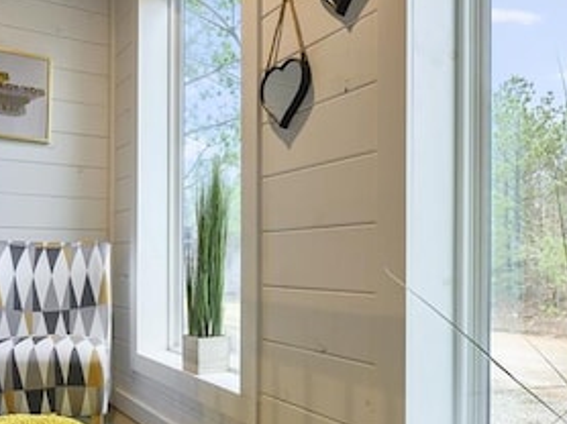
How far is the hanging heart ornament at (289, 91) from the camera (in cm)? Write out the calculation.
Edge pixels: (306, 55), (268, 117)
Actual size ≈ 20.1 cm
Size in pixels = sqrt((306 - 268)^2 + (117 - 55)^2) = 73 px
Focal length ≈ 600 px
Depth = focal length * actual size / size in pixels = 600 * 20.1 / 73 = 165.2 cm
